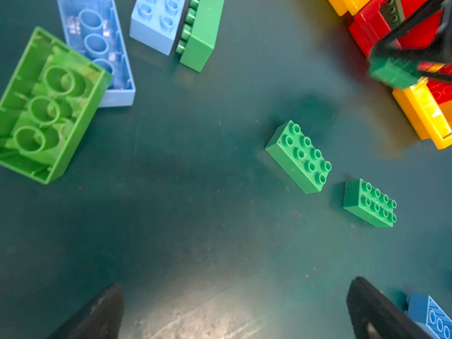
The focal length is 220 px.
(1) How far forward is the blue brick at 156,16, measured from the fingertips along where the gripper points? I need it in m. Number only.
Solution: 0.134
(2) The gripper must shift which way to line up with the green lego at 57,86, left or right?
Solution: left
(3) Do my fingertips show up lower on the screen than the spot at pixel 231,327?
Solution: no
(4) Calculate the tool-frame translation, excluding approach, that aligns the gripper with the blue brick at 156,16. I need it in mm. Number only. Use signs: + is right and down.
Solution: (-54, -105)
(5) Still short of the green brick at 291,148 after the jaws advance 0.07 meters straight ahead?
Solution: yes
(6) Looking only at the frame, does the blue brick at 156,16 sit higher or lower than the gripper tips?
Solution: higher
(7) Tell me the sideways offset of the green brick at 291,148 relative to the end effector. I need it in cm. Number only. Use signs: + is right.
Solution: +5.7
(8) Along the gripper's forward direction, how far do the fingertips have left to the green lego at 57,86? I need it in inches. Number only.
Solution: 2.2
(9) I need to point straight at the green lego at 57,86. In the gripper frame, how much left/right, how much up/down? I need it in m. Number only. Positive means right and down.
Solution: (-0.087, -0.070)
